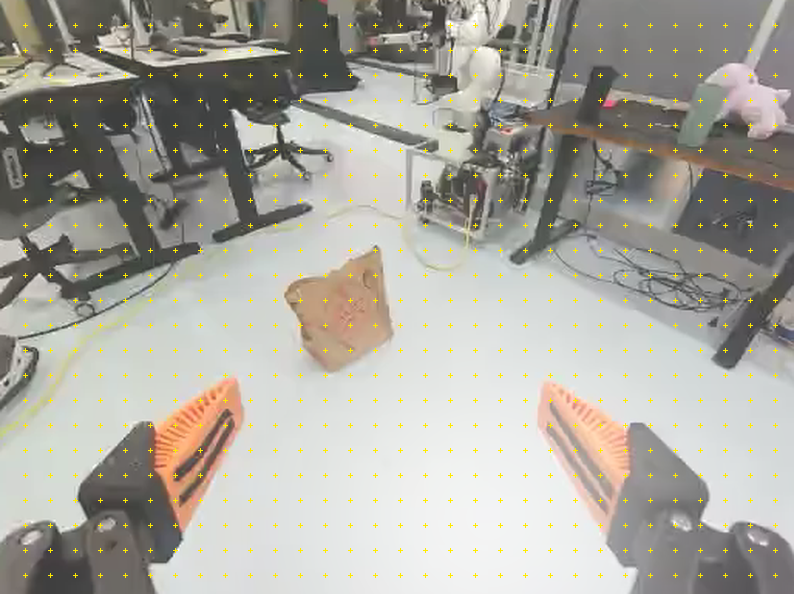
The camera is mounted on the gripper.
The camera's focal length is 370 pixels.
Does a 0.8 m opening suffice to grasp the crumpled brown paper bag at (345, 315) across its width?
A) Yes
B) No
A) Yes
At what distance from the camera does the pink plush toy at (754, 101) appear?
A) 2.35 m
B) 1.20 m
B) 1.20 m
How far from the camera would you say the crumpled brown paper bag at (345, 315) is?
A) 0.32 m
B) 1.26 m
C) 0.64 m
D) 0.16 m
B) 1.26 m
